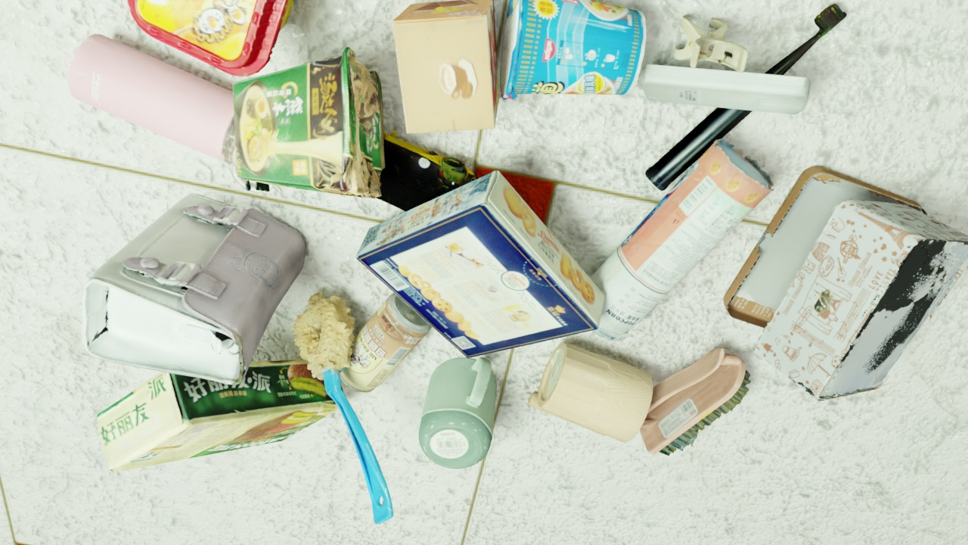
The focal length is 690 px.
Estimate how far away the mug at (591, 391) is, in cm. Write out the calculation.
Edge pixels: (544, 371), (648, 412)
Actual span across the line of sight ≈ 12.7 cm
Span in pixels = √((648 - 544)² + (412 - 371)²) = 112 px
Depth = focal length · actual span / span in pixels = 690 · 12.7 / 112 = 78.2 cm
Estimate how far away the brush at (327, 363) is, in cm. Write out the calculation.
Edge pixels: (329, 295), (378, 523)
Actual span across the line of sight ≈ 24.8 cm
Span in pixels = √((378 - 329)² + (523 - 295)²) = 233 px
Depth = focal length · actual span / span in pixels = 690 · 24.8 / 233 = 73.4 cm
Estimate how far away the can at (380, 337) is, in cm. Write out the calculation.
Edge pixels: (412, 309), (345, 384)
Actual span across the line of sight ≈ 11.3 cm
Span in pixels = √((412 - 345)² + (384 - 309)²) = 101 px
Depth = focal length · actual span / span in pixels = 690 · 11.3 / 101 = 77.2 cm
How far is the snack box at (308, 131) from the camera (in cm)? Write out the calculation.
Edge pixels: (232, 122), (381, 122)
Actual span across the line of sight ≈ 12.8 cm
Span in pixels = 381 - 232 = 149 px
Depth = focal length · actual span / span in pixels = 690 · 12.8 / 149 = 59.3 cm
